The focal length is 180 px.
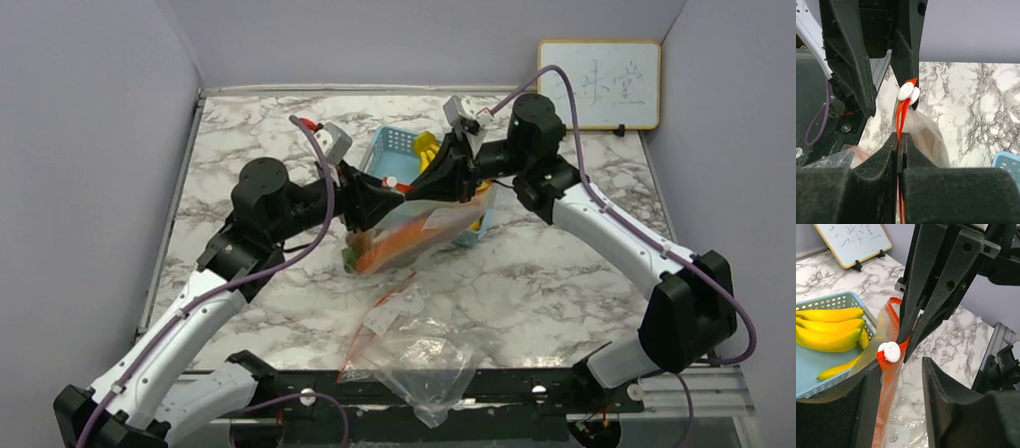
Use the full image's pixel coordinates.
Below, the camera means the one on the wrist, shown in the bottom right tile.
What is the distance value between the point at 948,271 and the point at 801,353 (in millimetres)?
420

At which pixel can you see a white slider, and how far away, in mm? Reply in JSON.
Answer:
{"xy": [888, 352], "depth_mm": 136}

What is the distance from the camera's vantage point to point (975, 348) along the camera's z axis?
65.3 cm

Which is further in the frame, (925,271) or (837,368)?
(837,368)

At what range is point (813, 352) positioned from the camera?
17.76 inches

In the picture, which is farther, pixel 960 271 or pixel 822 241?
pixel 822 241

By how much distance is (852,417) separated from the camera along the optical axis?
0.068m

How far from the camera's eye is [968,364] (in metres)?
0.599

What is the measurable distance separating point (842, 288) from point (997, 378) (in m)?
0.569

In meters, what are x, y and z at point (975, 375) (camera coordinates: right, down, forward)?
(0.217, 0.127, 0.582)

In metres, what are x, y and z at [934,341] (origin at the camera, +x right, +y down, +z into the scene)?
(0.088, 0.018, 0.610)

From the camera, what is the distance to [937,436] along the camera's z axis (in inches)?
2.77

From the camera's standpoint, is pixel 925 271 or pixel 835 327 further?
pixel 835 327

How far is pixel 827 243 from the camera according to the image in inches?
23.98

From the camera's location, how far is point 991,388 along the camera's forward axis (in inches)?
21.94

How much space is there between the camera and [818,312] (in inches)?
17.40

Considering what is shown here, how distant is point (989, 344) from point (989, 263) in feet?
1.718

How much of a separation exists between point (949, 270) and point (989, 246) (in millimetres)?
43
